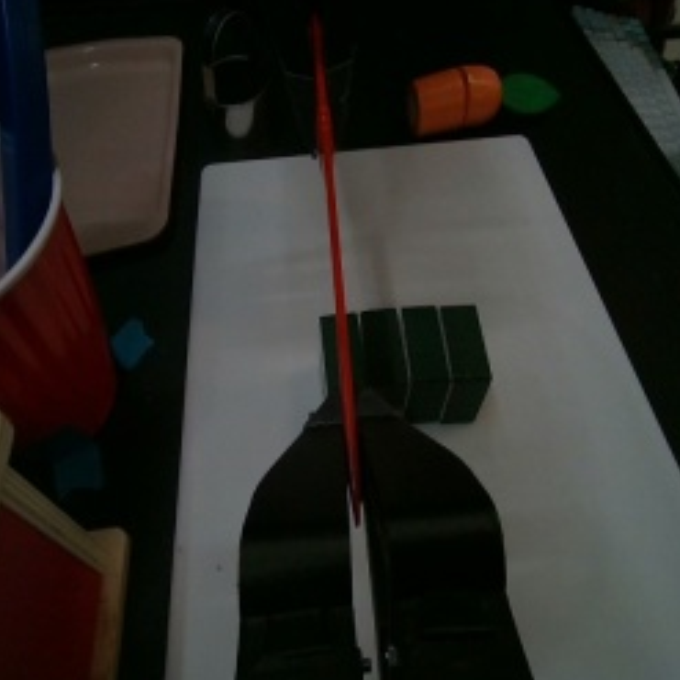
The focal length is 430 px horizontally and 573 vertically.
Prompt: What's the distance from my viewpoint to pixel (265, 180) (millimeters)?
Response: 335 millimeters

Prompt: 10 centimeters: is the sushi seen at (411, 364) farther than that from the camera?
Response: yes

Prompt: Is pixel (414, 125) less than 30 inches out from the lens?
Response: yes

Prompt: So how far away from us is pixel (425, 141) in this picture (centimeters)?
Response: 37.3 centimeters

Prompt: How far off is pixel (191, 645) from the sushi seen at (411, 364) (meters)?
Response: 0.145 meters

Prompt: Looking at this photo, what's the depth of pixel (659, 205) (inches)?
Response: 13.0 inches

